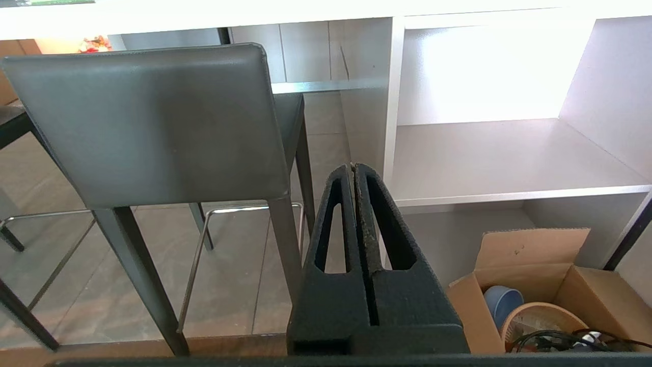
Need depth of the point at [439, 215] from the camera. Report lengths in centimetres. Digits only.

106.7

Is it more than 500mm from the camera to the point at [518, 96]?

yes

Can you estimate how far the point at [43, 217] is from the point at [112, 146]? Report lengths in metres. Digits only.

1.262

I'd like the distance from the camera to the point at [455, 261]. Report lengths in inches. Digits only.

36.0

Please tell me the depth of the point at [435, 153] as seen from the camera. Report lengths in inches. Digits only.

30.2

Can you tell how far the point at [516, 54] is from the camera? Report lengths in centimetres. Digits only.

78.0

